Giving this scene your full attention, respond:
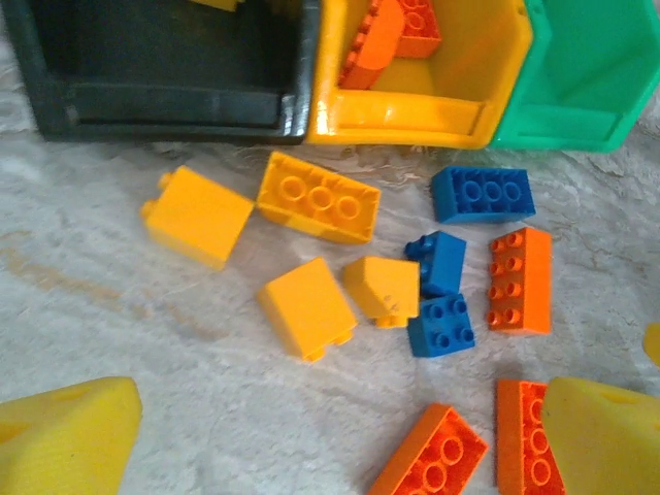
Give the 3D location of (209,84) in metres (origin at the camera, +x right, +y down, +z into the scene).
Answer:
(-0.059, -0.077, 0.188)

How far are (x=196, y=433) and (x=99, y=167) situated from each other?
0.460 ft

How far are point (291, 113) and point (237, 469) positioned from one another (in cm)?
17.5

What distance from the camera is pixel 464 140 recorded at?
247 millimetres

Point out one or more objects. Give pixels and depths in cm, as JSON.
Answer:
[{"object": "containers", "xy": [397, 114], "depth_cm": 22.3}]

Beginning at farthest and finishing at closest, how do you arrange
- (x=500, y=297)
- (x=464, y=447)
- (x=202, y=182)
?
(x=500, y=297), (x=464, y=447), (x=202, y=182)

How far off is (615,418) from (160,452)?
0.184m

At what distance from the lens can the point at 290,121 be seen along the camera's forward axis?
203 mm

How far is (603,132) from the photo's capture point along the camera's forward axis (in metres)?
0.287

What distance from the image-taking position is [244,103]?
19.5 centimetres

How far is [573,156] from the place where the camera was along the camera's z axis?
0.326 m

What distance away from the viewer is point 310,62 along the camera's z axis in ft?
0.617

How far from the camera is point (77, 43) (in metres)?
0.209

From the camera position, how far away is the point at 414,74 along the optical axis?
28.3cm

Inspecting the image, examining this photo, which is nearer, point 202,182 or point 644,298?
point 202,182

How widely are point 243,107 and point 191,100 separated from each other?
24 millimetres

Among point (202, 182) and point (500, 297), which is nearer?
point (202, 182)

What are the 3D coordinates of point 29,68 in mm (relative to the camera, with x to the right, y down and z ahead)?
(-118, -70, 155)
